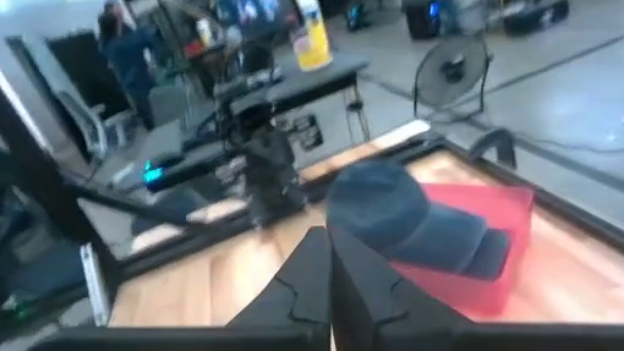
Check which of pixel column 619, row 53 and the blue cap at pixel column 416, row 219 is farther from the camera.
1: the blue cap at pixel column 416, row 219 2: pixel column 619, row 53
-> 2
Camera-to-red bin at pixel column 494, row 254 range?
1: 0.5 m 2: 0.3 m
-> 1
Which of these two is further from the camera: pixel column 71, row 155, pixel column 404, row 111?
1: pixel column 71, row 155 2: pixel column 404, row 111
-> 1
